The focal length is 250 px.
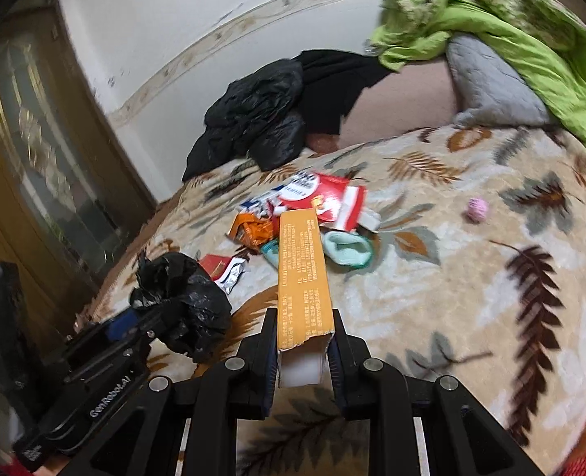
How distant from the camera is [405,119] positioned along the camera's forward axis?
58.0cm

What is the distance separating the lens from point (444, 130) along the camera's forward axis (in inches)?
19.28

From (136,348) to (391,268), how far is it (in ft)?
0.774

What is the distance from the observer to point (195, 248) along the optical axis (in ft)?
1.443

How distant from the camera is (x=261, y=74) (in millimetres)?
654

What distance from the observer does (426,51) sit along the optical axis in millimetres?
484

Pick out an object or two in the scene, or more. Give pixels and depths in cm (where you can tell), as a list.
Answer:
- long orange carton [300, 271]: 12.8 cm
- dark wooden door [26, 164]
- beige leaf-print blanket [469, 295]: 17.6 cm
- small pink ball [479, 209]: 23.3 cm
- red-and-white snack bag [325, 201]: 27.3 cm

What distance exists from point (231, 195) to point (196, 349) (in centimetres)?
48.5

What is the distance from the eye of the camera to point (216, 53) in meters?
0.787

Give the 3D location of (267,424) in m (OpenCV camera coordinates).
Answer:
(-0.021, 0.146, 0.159)

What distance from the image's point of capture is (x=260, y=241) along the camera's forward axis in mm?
347

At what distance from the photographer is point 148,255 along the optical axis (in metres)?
0.528

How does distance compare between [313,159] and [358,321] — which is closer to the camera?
[358,321]

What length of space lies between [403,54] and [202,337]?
795mm

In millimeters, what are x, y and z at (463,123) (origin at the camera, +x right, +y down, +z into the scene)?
(403, -282, 456)

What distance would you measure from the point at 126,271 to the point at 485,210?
2.398 ft

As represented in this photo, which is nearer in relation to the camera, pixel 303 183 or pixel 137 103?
pixel 303 183

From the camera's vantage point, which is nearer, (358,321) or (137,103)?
(358,321)
